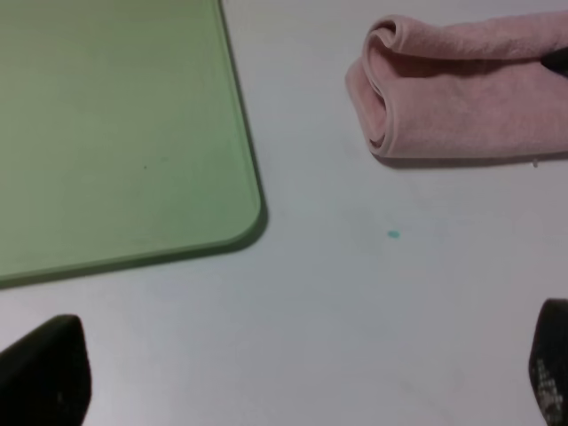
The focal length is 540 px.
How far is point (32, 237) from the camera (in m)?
0.345
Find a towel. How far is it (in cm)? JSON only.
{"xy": [462, 90], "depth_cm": 39.2}
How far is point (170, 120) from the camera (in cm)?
39.5
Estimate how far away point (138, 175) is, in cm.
37.0
